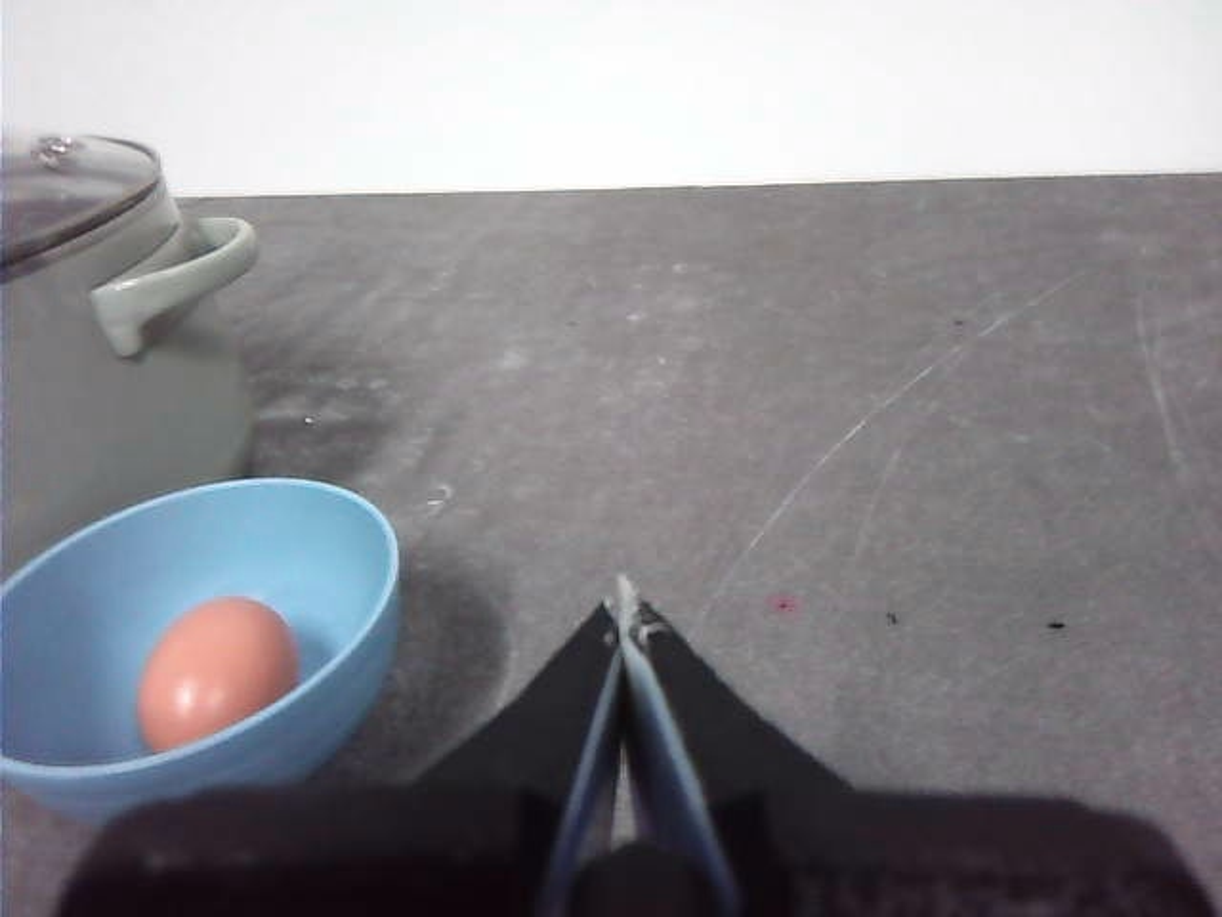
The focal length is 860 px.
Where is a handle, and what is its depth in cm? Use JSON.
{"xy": [174, 281], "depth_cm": 28.9}
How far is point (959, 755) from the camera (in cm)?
25.4
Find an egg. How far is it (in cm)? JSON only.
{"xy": [220, 669], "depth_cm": 25.2}
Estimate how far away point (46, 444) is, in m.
0.277
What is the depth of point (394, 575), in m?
0.251
